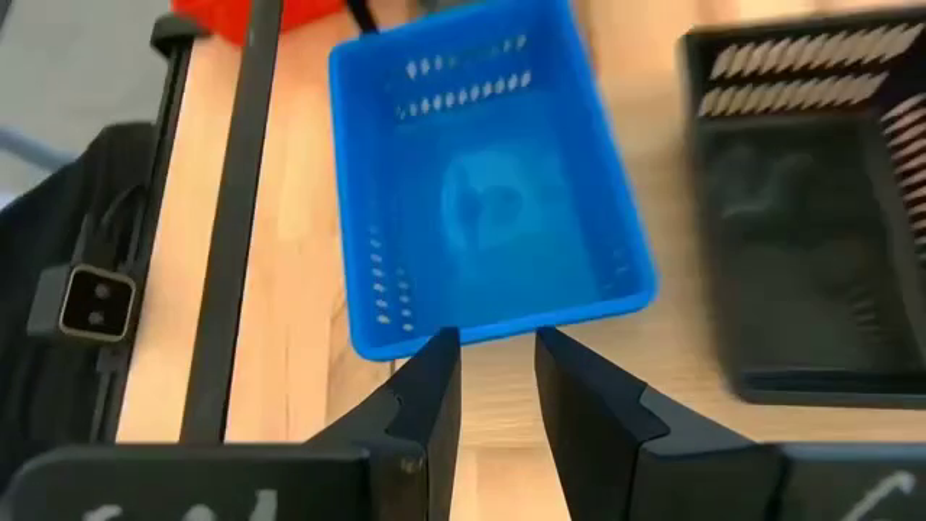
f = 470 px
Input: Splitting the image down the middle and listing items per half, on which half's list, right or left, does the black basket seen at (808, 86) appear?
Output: right
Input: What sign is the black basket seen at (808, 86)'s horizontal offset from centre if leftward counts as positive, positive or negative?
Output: negative
